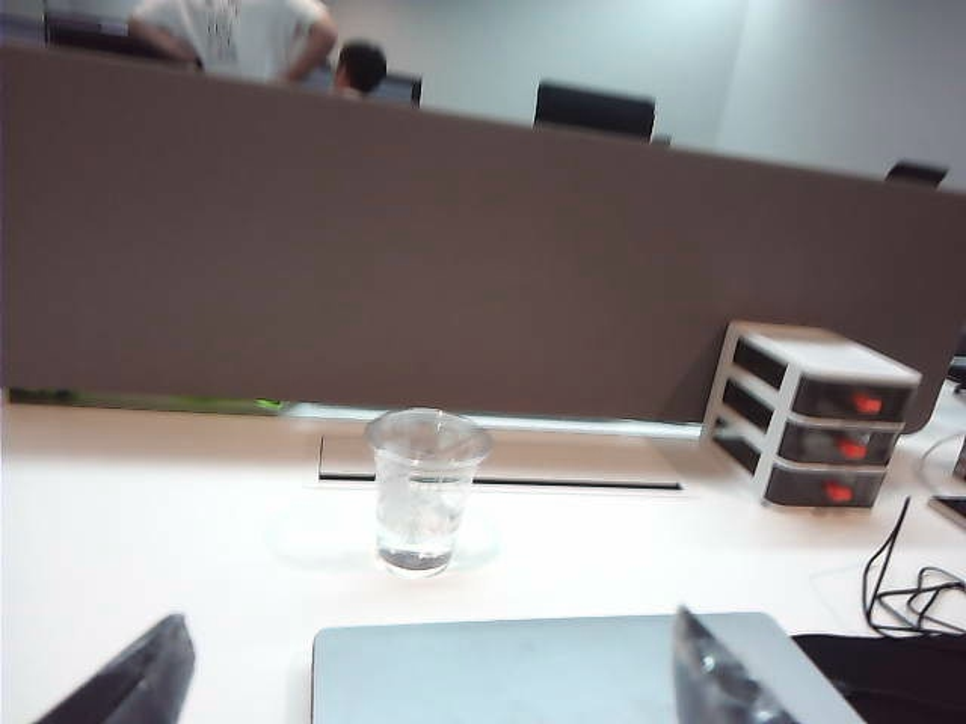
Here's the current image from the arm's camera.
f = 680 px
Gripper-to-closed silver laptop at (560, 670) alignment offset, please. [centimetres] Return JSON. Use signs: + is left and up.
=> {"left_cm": -4.6, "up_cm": -28.4}
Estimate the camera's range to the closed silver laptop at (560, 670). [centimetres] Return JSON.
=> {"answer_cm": 41.5}
